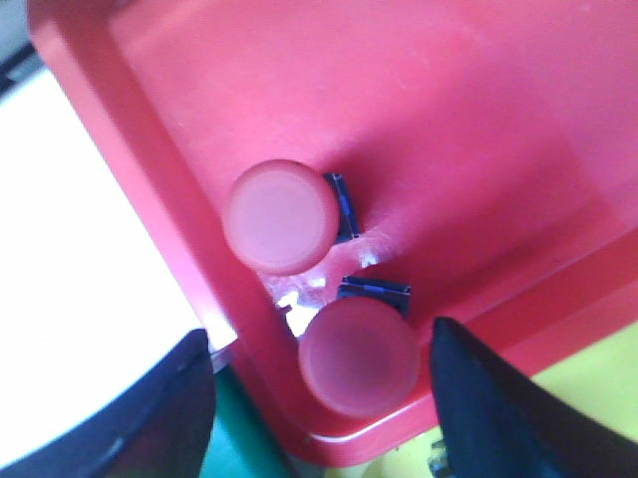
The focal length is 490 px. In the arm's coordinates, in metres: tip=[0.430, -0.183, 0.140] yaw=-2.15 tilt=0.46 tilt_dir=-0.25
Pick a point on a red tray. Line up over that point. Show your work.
Red tray: at (477, 123)
Spot straight below the gripper: (346, 338)
Offset right in the picture ≈ 0.051 m
Offset up in the picture ≈ 0.084 m
Picture right, in the arm's axes = (cos(yaw), sin(yaw)) = (cos(-2.15), sin(-2.15)) = (-0.547, -0.837)
Picture up, in the arm's axes = (-sin(yaw), cos(yaw)) = (0.837, -0.547)
Move = offset right × picture right + offset up × picture up = 0.051 × (-0.547, -0.837) + 0.084 × (0.837, -0.547) = (0.042, -0.089) m
New position = tip + move = (0.430, -0.183) + (0.042, -0.089) = (0.472, -0.272) m
Length of the move = √(0.042² + (-0.089)²) = 0.098 m
Lined up before the move (within 0.02 m)? 0.098 ≥ 0.02, so no
